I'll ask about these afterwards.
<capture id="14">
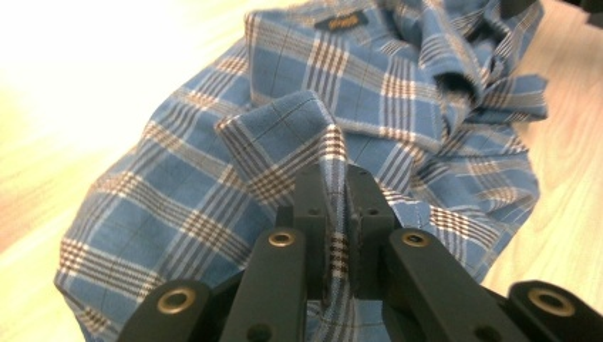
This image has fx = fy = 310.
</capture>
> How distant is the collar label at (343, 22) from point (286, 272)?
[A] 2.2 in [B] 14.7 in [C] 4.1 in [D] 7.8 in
[D]
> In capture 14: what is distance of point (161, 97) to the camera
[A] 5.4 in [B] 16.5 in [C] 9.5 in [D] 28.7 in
[C]
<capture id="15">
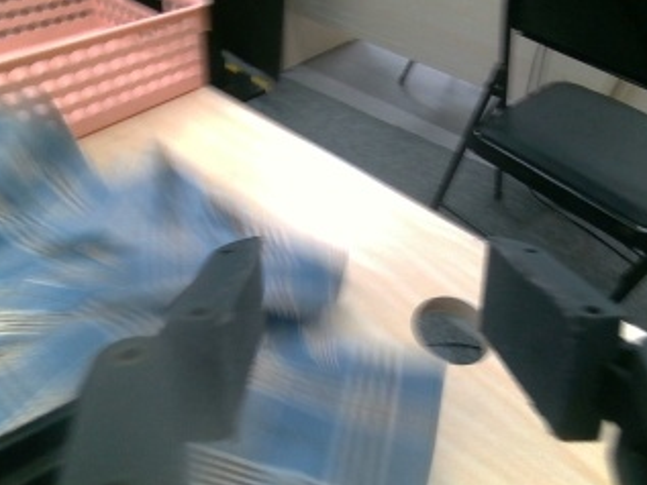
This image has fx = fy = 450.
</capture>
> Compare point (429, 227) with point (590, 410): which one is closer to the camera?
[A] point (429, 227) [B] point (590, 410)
[B]
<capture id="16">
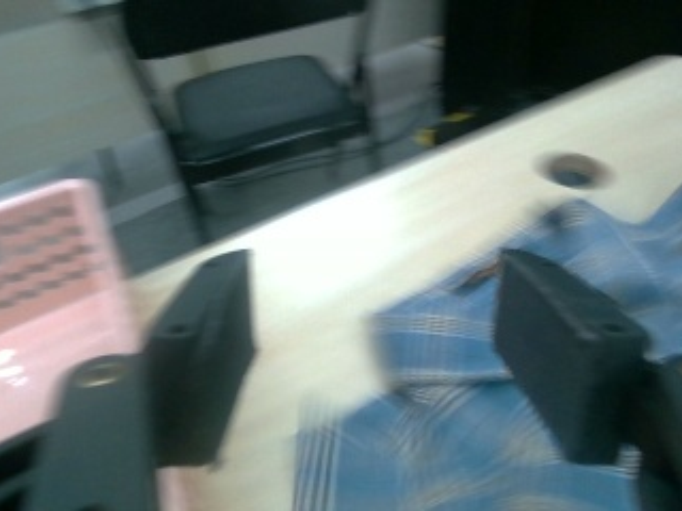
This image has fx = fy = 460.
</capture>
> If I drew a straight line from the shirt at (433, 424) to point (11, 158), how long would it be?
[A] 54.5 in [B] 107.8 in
[A]
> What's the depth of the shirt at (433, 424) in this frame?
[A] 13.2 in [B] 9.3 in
[B]
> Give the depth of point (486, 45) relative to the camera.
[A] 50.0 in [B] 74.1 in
[A]
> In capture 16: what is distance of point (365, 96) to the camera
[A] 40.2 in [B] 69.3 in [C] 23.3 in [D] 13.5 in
[A]
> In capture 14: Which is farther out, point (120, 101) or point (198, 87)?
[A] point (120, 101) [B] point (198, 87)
[A]
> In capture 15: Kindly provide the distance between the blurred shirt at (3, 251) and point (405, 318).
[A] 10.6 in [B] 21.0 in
[A]
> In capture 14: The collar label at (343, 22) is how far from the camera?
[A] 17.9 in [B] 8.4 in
[B]
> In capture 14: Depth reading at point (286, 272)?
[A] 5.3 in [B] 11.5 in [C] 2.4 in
[C]
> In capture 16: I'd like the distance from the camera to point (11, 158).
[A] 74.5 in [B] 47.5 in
[B]
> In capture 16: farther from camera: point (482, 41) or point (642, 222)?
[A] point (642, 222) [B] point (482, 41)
[B]
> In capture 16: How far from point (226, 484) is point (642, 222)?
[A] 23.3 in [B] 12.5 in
[B]
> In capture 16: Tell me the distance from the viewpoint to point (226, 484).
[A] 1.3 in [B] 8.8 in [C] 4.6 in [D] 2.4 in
[B]
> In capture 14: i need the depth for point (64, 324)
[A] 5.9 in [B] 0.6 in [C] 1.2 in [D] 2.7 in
[A]
